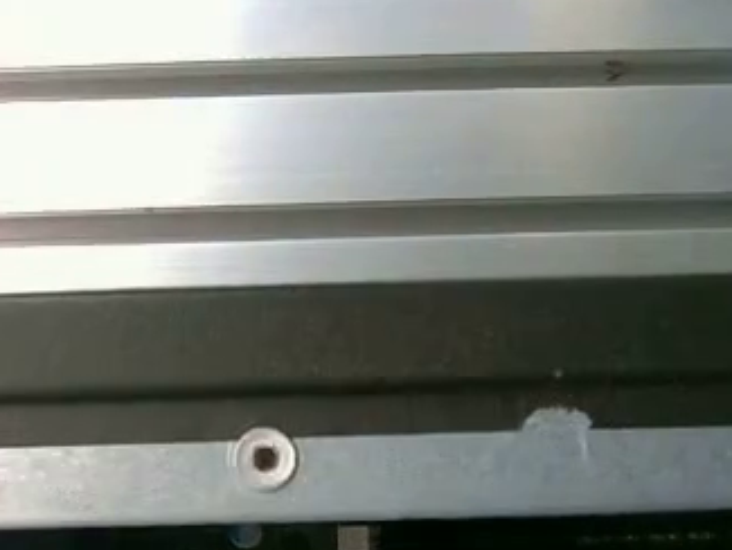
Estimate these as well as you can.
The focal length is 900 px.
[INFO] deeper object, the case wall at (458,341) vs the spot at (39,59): The spot at (39,59).
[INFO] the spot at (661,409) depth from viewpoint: 2.7 inches.
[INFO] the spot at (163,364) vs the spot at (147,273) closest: The spot at (163,364).
